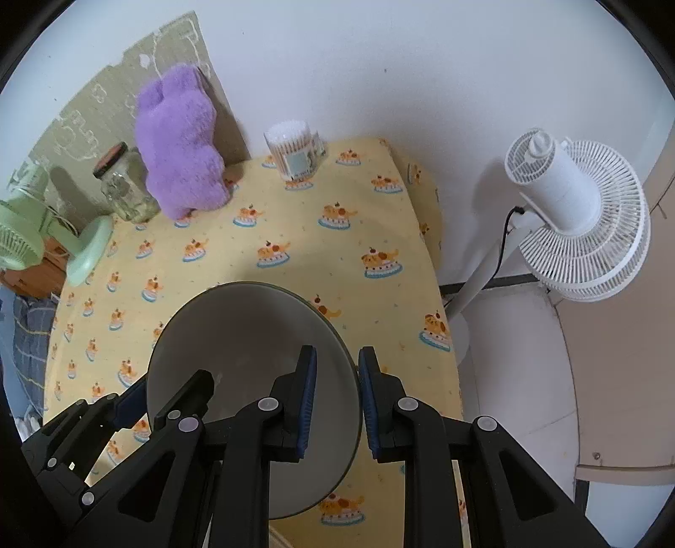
viewer distance to pixel (542, 351) ... 82.2 centimetres
sensor-to-pixel (439, 129) distance ... 34.9 centimetres
nearest pick (pixel (175, 258), pixel (276, 430)) ... pixel (276, 430)
pixel (216, 192) observed depth ... 31.0 centimetres
